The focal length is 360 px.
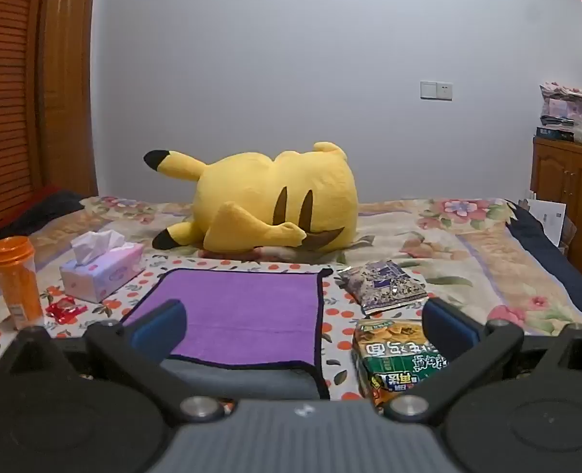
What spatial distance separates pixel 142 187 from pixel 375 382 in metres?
1.956

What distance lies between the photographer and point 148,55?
1.723m

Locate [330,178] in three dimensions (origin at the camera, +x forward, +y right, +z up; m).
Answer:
(0.752, 0.084, 0.123)

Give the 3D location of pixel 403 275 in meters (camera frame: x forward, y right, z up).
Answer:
(0.580, 0.189, -0.067)

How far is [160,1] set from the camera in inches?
63.31

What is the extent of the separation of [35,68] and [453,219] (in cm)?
138.9

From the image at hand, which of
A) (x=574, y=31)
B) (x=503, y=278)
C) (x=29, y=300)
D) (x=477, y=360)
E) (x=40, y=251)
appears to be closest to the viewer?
(x=477, y=360)

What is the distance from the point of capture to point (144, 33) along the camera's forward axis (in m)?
1.680

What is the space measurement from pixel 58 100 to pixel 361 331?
1.954 metres

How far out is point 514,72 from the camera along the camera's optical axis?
1.485m

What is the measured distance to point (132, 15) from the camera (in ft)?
5.415

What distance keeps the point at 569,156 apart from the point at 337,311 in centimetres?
146.5

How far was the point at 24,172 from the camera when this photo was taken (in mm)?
883

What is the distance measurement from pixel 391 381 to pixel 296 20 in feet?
5.779

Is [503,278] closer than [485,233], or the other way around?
[503,278]

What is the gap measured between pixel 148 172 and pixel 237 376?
182.7 cm

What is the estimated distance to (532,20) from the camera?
1.359m

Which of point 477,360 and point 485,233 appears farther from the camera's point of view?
point 485,233

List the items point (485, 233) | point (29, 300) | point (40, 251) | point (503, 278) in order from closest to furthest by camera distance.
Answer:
1. point (29, 300)
2. point (503, 278)
3. point (40, 251)
4. point (485, 233)

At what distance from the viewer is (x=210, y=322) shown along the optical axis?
0.503 metres

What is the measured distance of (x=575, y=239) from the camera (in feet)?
4.023

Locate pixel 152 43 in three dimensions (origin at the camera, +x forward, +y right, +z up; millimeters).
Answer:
(1697, -797, 1074)
